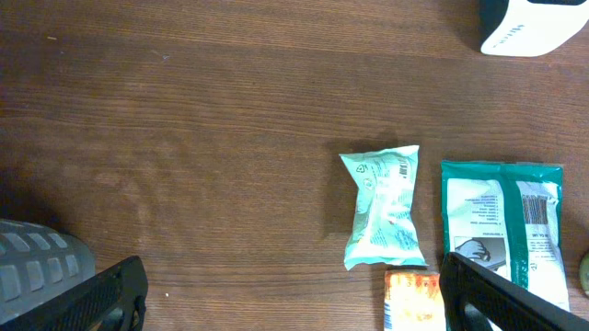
Query: How close are the fingertips to the scanner located at <533, 26>, distance-wise? I need it in centimeters.
Result: 38 centimeters
